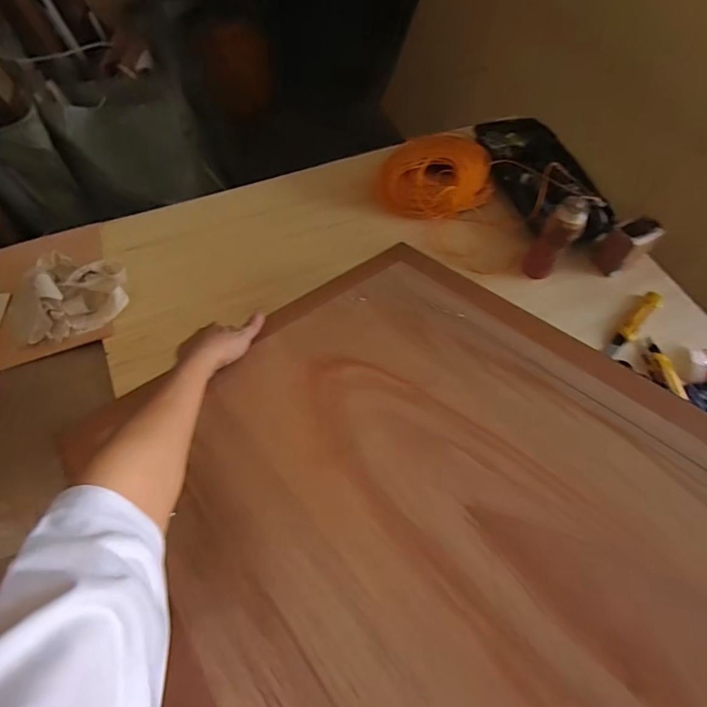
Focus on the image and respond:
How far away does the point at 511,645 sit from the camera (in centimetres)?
35.6

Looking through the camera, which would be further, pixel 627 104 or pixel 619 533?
pixel 627 104

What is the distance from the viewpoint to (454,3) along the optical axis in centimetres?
147.1

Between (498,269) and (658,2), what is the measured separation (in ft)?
3.560

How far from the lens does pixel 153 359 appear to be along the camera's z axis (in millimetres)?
745

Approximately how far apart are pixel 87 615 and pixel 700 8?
69.95 inches

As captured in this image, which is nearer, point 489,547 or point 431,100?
point 489,547

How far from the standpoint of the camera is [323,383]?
56.7 centimetres

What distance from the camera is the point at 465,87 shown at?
160.5 centimetres

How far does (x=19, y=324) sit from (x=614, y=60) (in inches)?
67.85

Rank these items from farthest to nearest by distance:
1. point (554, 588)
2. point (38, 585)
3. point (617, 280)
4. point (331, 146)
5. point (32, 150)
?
1. point (331, 146)
2. point (32, 150)
3. point (617, 280)
4. point (554, 588)
5. point (38, 585)

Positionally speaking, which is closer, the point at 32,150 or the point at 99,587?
the point at 99,587

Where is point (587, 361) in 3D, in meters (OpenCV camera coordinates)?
(0.284, 0.010, 0.538)

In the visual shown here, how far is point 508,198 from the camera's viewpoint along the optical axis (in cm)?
90.1

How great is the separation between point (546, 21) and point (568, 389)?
4.804ft

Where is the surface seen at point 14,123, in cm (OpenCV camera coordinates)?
(-92.3, -62.7, 120.5)

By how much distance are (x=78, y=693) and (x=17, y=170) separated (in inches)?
58.82

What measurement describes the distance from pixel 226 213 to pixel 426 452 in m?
0.656

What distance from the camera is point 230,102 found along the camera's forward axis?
1.601m

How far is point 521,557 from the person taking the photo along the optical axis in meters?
0.400

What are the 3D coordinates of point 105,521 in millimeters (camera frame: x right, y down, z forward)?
(-167, 113, 298)

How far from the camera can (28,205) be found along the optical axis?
128.8cm

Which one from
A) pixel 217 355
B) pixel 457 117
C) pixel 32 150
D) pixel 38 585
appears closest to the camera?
pixel 38 585
